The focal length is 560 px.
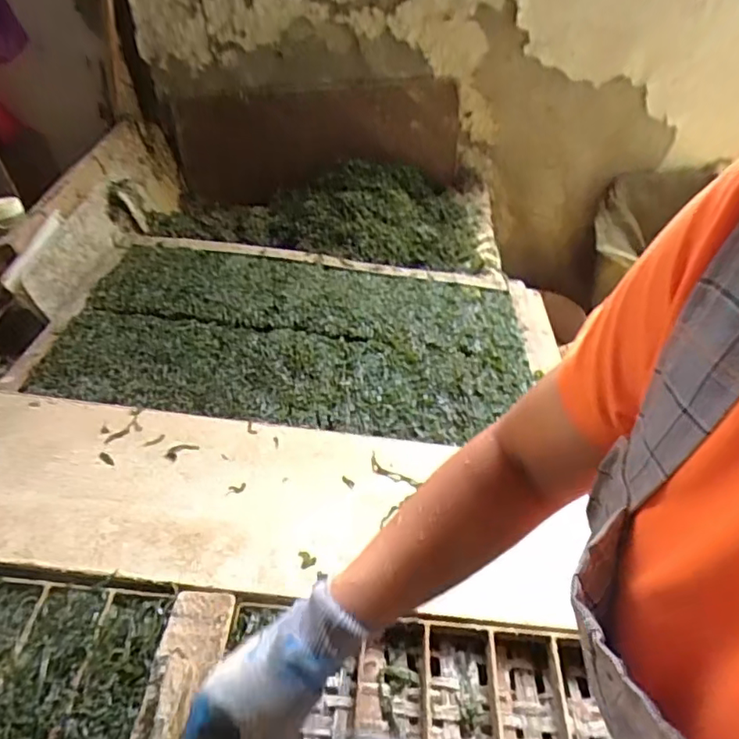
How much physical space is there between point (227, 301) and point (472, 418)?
0.427m

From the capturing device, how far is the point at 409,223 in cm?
130.6

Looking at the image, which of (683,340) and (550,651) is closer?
(683,340)

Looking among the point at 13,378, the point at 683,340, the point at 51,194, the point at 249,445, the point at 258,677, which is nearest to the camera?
the point at 683,340

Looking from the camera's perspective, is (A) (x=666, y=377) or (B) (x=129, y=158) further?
(B) (x=129, y=158)

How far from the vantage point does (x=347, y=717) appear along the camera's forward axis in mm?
478

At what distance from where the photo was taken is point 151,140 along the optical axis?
55.96 inches

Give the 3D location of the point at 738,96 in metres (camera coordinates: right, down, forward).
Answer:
(0.955, -0.707, 1.445)

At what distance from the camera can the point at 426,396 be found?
0.792 metres

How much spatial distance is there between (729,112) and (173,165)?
1.472 meters

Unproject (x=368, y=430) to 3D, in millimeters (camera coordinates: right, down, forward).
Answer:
(-2, 82, 743)

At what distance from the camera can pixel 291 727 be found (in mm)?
367

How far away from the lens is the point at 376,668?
0.509 meters

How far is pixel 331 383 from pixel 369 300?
0.737ft

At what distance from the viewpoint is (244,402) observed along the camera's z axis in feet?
2.471

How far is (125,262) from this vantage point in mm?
959

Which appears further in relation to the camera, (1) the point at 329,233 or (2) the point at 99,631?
(1) the point at 329,233

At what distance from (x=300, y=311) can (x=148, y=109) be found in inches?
35.77

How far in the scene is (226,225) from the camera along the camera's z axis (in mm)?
1306

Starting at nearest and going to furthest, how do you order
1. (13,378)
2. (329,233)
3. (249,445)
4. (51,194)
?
(249,445) < (13,378) < (51,194) < (329,233)

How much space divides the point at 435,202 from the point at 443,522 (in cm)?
120.0

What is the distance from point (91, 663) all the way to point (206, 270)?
0.646m

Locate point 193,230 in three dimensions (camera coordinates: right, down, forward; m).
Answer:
(-0.408, -0.323, 1.293)
